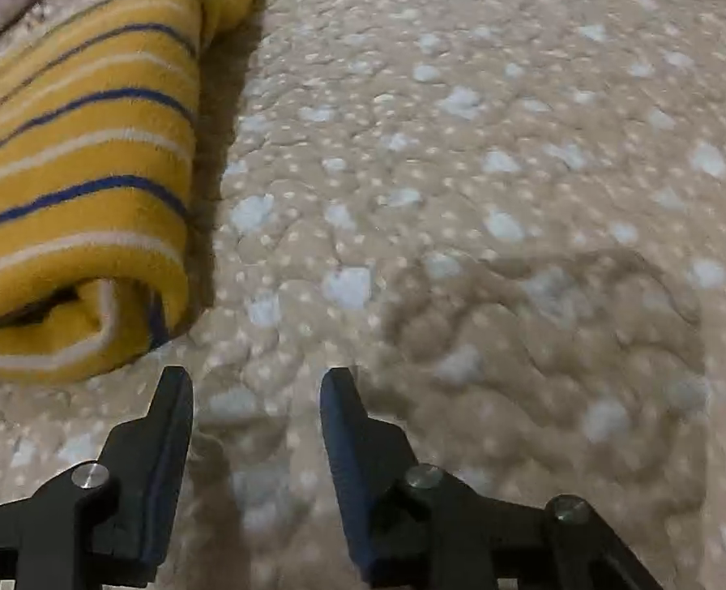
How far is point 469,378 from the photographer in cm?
12.6

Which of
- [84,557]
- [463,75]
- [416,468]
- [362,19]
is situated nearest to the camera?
[84,557]

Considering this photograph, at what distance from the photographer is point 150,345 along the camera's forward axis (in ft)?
0.472

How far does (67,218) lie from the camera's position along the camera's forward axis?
0.431 feet

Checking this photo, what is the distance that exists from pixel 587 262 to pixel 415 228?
0.055m

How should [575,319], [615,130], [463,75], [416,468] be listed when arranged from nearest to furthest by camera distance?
1. [416,468]
2. [575,319]
3. [615,130]
4. [463,75]

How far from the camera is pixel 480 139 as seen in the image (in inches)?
6.90

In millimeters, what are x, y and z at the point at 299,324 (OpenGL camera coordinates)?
(-18, -9, -144)

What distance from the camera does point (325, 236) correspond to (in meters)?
0.161

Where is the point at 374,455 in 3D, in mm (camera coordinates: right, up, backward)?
(3, -30, -91)

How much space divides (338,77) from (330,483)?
0.179m

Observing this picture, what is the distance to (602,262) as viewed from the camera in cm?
13.6

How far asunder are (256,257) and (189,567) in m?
0.099

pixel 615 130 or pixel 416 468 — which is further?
pixel 615 130

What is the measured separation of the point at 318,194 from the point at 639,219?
111mm

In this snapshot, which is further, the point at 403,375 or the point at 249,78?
the point at 249,78

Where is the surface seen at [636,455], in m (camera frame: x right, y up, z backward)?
(0.068, -0.039, -0.104)

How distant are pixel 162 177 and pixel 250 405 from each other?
0.255 ft

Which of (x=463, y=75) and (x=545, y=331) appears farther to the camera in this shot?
(x=463, y=75)

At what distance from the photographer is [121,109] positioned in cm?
15.0

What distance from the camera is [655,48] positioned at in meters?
0.188

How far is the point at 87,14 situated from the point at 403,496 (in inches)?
9.70

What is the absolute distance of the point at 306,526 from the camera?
11.2 cm
